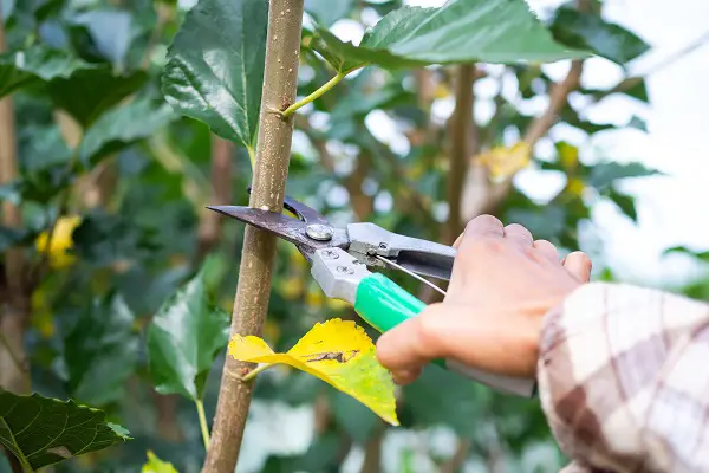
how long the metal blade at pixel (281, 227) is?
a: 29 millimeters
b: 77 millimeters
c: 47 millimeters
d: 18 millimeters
b
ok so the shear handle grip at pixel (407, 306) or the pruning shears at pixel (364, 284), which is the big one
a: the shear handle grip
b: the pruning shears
b
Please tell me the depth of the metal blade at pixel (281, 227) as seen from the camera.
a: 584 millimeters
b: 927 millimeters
a
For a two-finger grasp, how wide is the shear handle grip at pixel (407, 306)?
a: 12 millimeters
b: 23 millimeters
b
